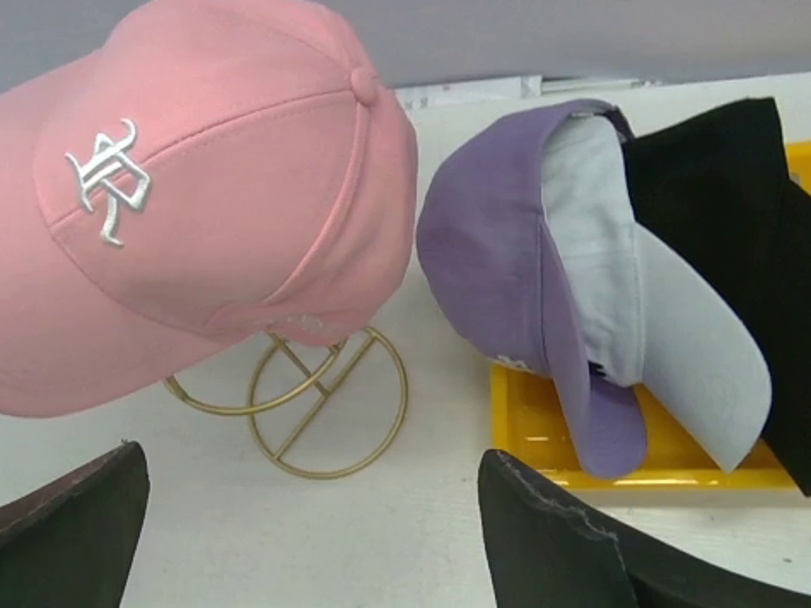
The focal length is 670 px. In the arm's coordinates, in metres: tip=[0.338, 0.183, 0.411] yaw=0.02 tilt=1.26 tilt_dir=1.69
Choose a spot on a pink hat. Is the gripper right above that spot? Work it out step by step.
Pink hat: pixel (195, 188)
Where the gripper would land: (488, 589)
Error right in the picture ≈ -0.074 m
Error up in the picture ≈ 0.136 m
Picture right, in the arm's axes = (cos(yaw), sin(yaw)) = (cos(0.02), sin(0.02)) = (1.000, 0.020)
Picture up, in the arm's axes = (-sin(yaw), cos(yaw)) = (-0.020, 1.000)
Move = error right × picture right + error up × picture up = -0.074 × (1.000, 0.020) + 0.136 × (-0.020, 1.000) = (-0.077, 0.135) m
New position = tip + move = (0.338, 0.183) + (-0.077, 0.135) = (0.261, 0.318) m
Length of the move = √((-0.077)² + 0.135²) = 0.155 m
Lined up (within 0.02 m)? 0.155 ≥ 0.02, so no
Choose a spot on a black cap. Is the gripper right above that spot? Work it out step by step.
Black cap: pixel (716, 193)
Where the gripper would land: (488, 589)
Error right in the picture ≈ 0.152 m
Error up in the picture ≈ 0.186 m
Picture right, in the arm's axes = (cos(yaw), sin(yaw)) = (cos(0.02), sin(0.02)) = (1.000, 0.020)
Picture up, in the arm's axes = (-sin(yaw), cos(yaw)) = (-0.020, 1.000)
Move = error right × picture right + error up × picture up = 0.152 × (1.000, 0.020) + 0.186 × (-0.020, 1.000) = (0.148, 0.189) m
New position = tip + move = (0.338, 0.183) + (0.148, 0.189) = (0.486, 0.372) m
Length of the move = √(0.148² + 0.189²) = 0.240 m
Lined up (within 0.02 m)? 0.240 ≥ 0.02, so no
